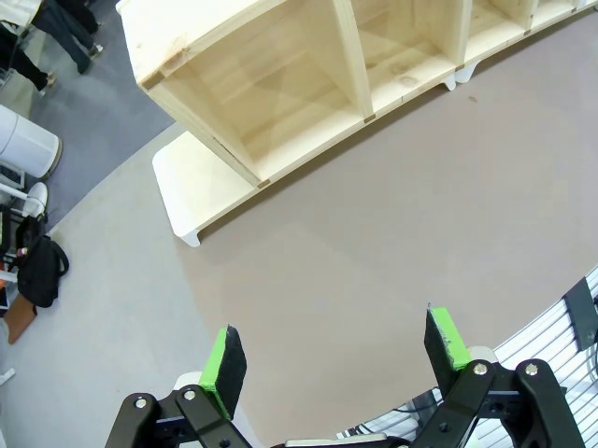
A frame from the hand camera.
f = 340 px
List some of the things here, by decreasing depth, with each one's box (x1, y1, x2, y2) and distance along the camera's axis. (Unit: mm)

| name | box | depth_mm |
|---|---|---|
| white trash bin | [0, 105, 62, 179] | 1782 |
| black backpack | [17, 235, 69, 308] | 1717 |
| wooden cubby shelf | [117, 0, 598, 245] | 554 |

